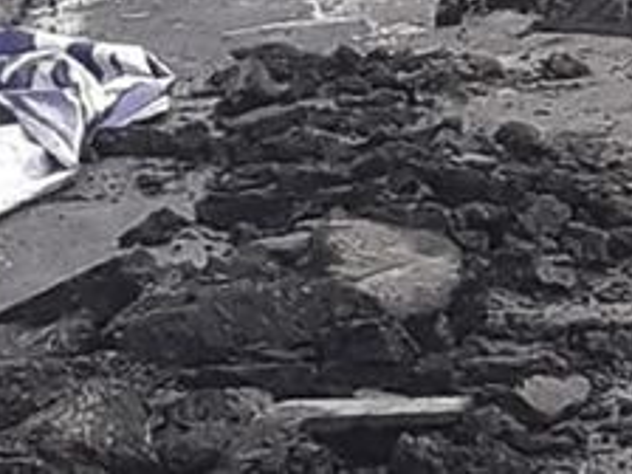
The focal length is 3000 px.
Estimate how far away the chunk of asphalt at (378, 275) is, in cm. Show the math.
Edge pixels: (311, 253), (463, 281)
Actual span ≈ 30.4 cm
Span in pixels = √((463 - 311)² + (281 - 253)²) = 155 px
Distance from the camera = focal length × actual span / span in pixels = 3000 × 30.4 / 155 = 588.4 cm
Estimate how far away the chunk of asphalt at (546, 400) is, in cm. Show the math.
Edge pixels: (509, 394), (592, 393)
Actual span ≈ 14.3 cm
Span in pixels = √((592 - 509)² + (394 - 393)²) = 83 px
Distance from the camera = focal length × actual span / span in pixels = 3000 × 14.3 / 83 = 516.9 cm
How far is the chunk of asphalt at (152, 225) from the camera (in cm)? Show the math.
Edge pixels: (121, 247), (173, 209)
Actual span ≈ 13.9 cm
Span in pixels = √((173 - 121)² + (247 - 209)²) = 64 px
Distance from the camera = focal length × actual span / span in pixels = 3000 × 13.9 / 64 = 651.6 cm
